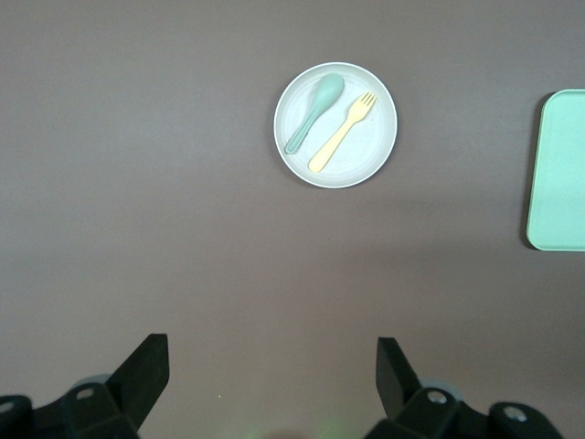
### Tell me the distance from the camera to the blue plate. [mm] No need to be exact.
no blue plate in this image

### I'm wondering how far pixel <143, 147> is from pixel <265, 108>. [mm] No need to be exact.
224

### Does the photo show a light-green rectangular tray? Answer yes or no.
yes

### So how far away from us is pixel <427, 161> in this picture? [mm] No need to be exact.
598

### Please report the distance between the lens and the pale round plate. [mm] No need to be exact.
597

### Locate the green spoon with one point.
<313, 113>

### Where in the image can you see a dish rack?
dish rack not visible

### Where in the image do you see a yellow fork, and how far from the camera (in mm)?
<340, 134>, 591 millimetres

